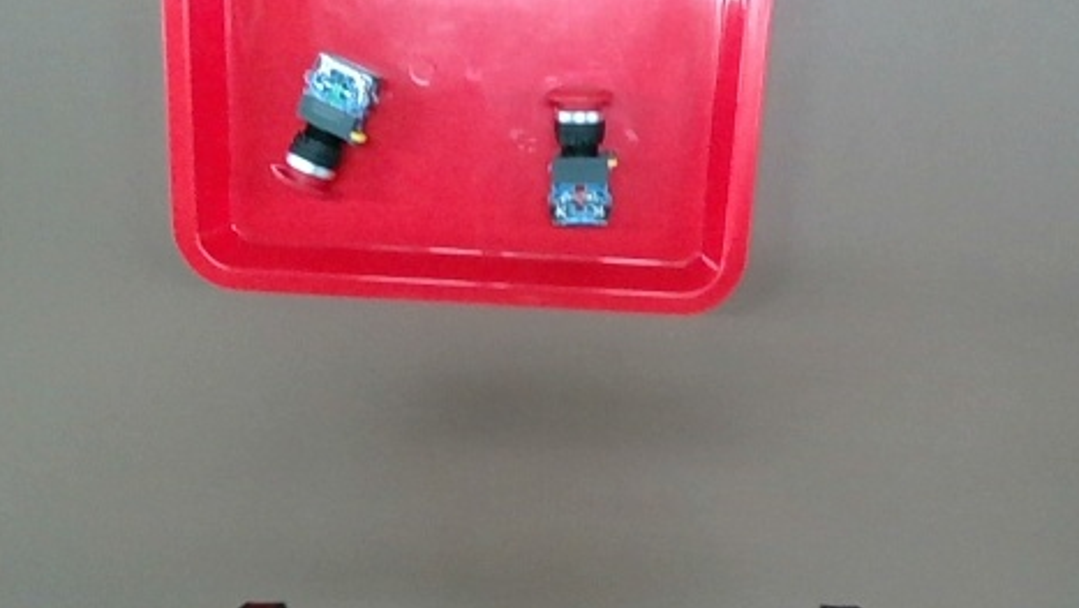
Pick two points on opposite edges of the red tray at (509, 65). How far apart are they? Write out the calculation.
Real size ~ 33.1 cm
Edge pixels: (167, 38), (761, 86)
Size in the image = sqrt((761 - 167)**2 + (86 - 38)**2) = 596 px
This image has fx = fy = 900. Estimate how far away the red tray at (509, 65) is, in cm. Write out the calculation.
Distance = focal length * real size / size in the image = 900 * 33.1 / 596 = 50.0 cm
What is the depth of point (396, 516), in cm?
58.9
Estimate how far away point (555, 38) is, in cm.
52.4
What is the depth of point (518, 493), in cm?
58.9
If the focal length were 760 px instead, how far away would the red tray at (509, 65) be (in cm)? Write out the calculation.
Distance = focal length * real size / size in the image = 760 * 33.1 / 596 = 42.2 cm
